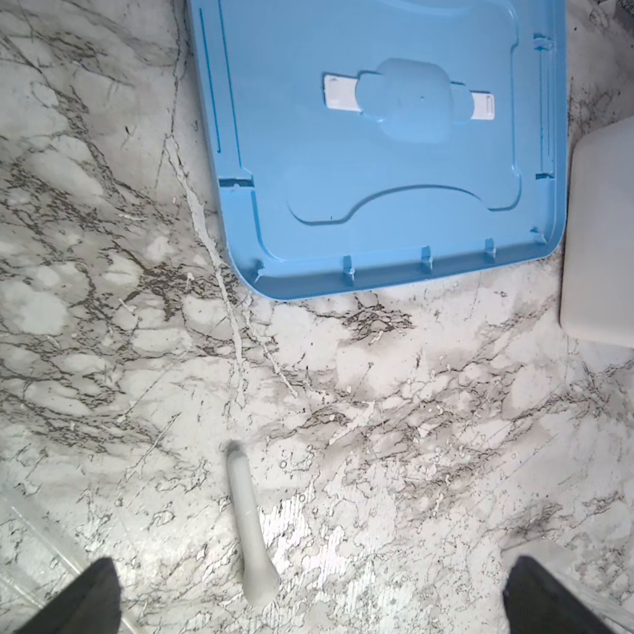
Which way in the image would the blue lid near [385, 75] need to slide to cover the white pestle, right or left? Answer: left
Passing an item from the spot of the blue lid to the spot of the white pestle, which image direction does it move: right or left? Answer: left
If fog creeps into the image from the top edge, which of the blue lid or the white pestle is swallowed first? Answer: the blue lid
If someone viewed this photo upside down, would the blue lid look lower than the white pestle to them? Answer: yes
